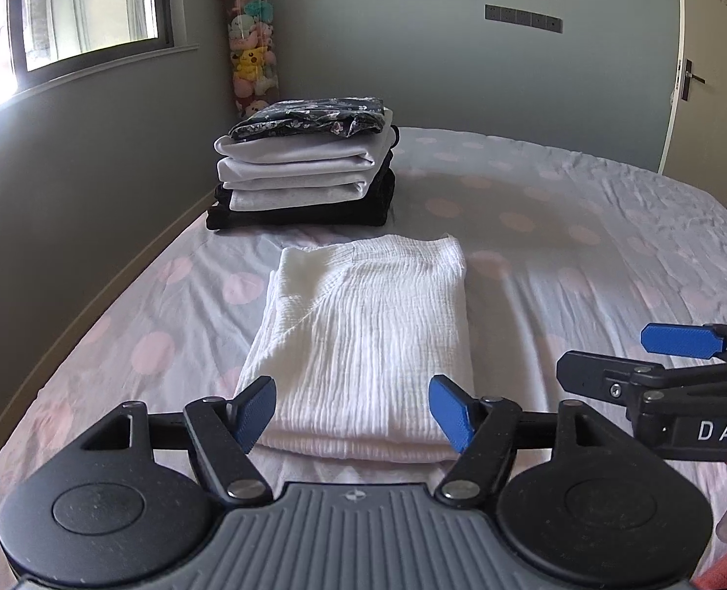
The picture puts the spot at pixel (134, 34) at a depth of 115 cm.
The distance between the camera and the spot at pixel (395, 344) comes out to 38 cm.
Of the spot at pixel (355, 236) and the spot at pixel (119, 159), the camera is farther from the spot at pixel (119, 159).
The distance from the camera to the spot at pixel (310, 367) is 36 cm.
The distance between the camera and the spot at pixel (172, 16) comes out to 124 cm.
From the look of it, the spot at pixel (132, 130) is 120 cm from the camera.
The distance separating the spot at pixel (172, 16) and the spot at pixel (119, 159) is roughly 85 cm.
